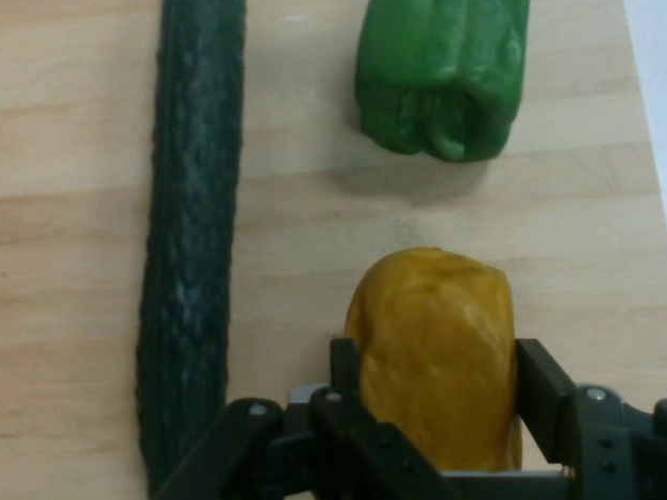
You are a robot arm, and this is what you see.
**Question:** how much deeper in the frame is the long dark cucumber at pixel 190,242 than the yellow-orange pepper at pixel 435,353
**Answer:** 90 mm.

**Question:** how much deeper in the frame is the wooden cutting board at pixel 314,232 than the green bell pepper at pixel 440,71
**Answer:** 56 mm.

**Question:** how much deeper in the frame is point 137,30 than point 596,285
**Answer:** 58 mm.

